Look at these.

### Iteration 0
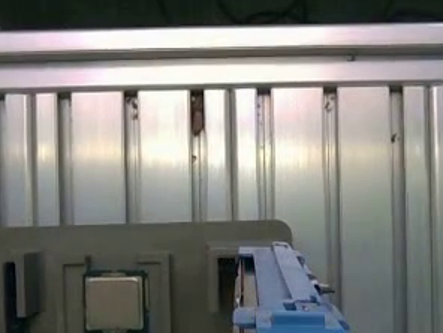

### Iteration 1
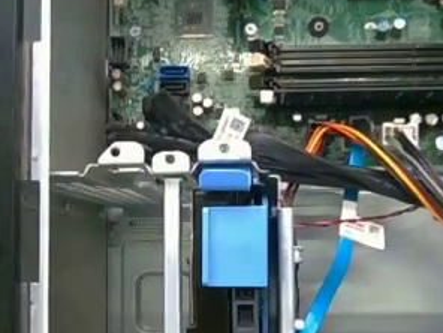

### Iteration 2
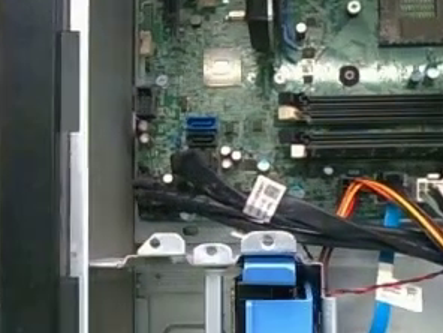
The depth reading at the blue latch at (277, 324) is 0.183 m.
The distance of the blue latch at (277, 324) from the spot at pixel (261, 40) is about 0.160 m.
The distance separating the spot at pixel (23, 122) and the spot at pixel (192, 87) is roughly 0.168 m.
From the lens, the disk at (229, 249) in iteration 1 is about 0.191 m away.
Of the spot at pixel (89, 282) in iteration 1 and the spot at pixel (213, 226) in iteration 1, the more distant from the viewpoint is the spot at pixel (89, 282) in iteration 1.
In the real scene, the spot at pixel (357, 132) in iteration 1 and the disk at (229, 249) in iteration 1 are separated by 0.127 m, point to point.
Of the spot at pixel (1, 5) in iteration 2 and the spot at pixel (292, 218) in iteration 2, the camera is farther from the spot at pixel (292, 218) in iteration 2.
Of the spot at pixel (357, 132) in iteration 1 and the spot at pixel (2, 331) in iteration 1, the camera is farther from the spot at pixel (357, 132) in iteration 1.
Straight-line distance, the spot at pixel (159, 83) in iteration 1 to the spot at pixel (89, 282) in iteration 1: 0.116 m.
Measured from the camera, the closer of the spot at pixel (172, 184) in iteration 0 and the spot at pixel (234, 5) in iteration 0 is the spot at pixel (172, 184) in iteration 0.
